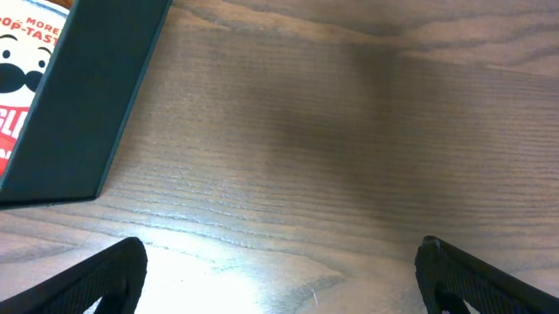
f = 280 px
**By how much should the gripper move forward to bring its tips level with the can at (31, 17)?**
0.09 metres

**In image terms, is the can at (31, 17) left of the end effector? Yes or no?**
yes

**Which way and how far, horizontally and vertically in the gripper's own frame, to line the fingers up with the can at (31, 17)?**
left 0.13 metres, then up 0.08 metres

